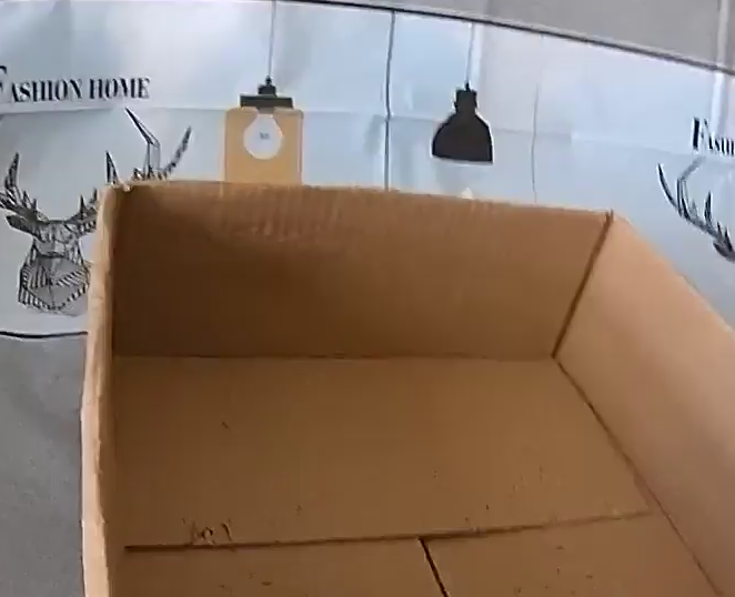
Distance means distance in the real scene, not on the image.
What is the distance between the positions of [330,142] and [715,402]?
1.258 feet

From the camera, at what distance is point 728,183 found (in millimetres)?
768

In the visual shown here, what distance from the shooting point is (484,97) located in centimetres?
69.0

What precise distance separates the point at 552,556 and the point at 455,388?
12.4 centimetres

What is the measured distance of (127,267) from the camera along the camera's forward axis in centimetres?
40.0

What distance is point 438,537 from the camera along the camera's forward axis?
0.368 m

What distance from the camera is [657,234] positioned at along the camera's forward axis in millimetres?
739

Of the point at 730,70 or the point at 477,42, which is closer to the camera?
the point at 477,42

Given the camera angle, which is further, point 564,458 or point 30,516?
point 564,458

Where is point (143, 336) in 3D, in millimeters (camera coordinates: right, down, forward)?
(-118, 18, 427)

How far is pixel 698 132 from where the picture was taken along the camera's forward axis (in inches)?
29.55

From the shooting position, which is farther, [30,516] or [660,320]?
[660,320]

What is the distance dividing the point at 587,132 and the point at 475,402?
1.200ft

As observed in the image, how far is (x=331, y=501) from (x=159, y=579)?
0.301 ft

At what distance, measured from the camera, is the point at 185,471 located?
370 millimetres

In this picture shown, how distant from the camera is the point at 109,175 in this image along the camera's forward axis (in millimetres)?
616

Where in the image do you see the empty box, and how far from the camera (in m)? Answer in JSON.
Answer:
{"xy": [350, 471], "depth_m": 0.392}

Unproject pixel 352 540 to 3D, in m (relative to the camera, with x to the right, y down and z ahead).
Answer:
(-0.007, 0.107, 0.357)
